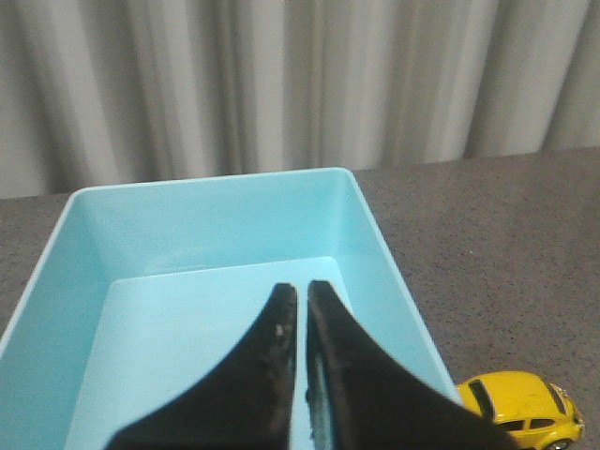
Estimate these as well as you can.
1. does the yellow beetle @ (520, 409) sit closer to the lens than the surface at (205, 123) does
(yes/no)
yes
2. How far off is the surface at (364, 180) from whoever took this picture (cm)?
62.1
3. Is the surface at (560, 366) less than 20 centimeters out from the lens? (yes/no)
no
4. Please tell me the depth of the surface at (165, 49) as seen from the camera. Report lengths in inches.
20.5
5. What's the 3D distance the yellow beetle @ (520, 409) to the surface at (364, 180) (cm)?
36.6
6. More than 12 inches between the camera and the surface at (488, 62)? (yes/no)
yes
